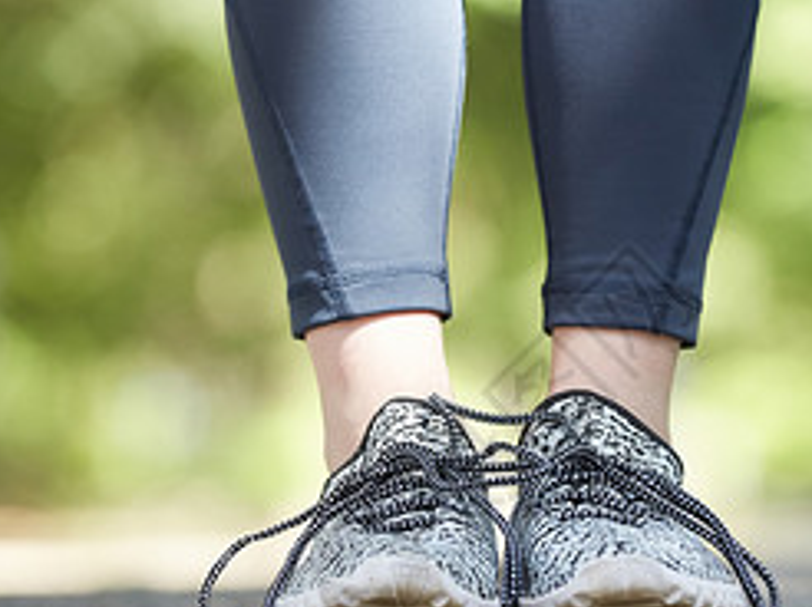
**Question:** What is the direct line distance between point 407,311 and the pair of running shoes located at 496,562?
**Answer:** Roughly 0.12 meters.

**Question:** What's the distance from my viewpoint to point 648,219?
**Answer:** Roughly 1.72 meters.

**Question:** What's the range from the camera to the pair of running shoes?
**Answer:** Roughly 1.66 meters.

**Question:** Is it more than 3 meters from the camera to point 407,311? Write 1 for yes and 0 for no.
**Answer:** 0

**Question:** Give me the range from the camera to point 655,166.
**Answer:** Roughly 1.73 meters.

